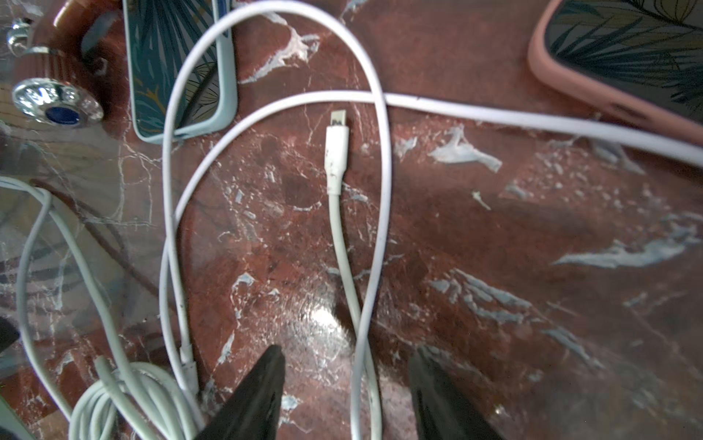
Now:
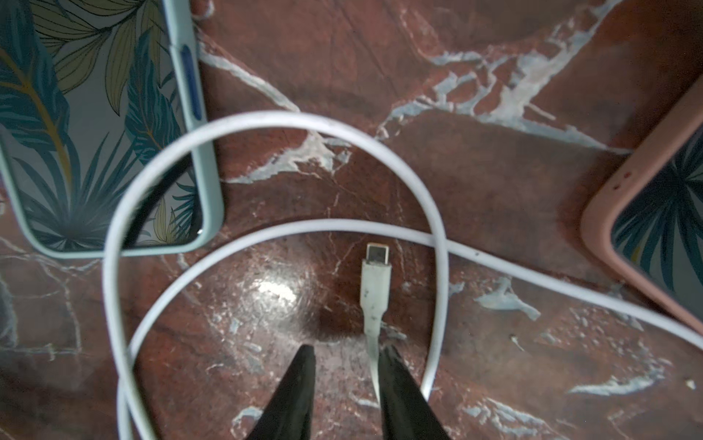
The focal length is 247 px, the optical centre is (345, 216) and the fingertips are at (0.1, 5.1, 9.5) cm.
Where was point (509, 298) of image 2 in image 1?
[464, 149]
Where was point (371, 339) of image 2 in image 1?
[332, 197]
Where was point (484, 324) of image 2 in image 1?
[442, 180]
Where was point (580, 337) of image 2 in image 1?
[557, 188]
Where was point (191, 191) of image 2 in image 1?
[217, 83]
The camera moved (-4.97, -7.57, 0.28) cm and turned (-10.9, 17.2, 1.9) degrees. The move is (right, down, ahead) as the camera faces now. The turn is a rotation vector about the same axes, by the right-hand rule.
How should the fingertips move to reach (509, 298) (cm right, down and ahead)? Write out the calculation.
Match in image 1: (464, 149)
Lens distortion: small
Without the rotation = (464, 149) rotated by (10.9, -17.2, -1.9) degrees = (384, 101)
Parallax in y = 101 - 298 = -197 px
Pixels from centre = 101 - 216 = -115 px
Depth = (focal length * move down - pixels from centre * move ahead) / parallax = (247 * (-7.57) - (-115) * 0.28) / (-197) = (-1869.79 - (-32.2)) / (-197) = -1837.59 / (-197) = 9.3 cm
Right of the camera ~ 6.2 cm
Down from the camera ~ 2.9 cm
Offset = (right, down, depth) - fingertips = (6.2, 2.9, 9.3) - (0.1, 5.1, 9.5) = (6.1, -2.2, -0.2) cm
Between the fingers? no
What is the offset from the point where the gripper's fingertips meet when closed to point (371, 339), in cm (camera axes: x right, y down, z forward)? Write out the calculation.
Match in image 1: (332, 197)
Lens distortion: small
Without the rotation = (332, 197) rotated by (10.9, -17.2, -1.9) degrees = (250, 147)
Parallax in y = 147 - 339 = -192 px
Pixels from centre = 147 - 216 = -69 px
Depth = (focal length * move down - pixels from centre * move ahead) / parallax = (247 * (-7.57) - (-69) * 0.28) / (-192) = (-1869.79 - (-19.32)) / (-192) = -1850.47 / (-192) = 9.6 cm
Right of the camera ~ 1.0 cm
Down from the camera ~ 4.5 cm
Offset = (right, down, depth) - fingertips = (1.0, 4.5, 9.6) - (0.1, 5.1, 9.5) = (0.9, -0.6, 0.1) cm
Between the fingers? yes
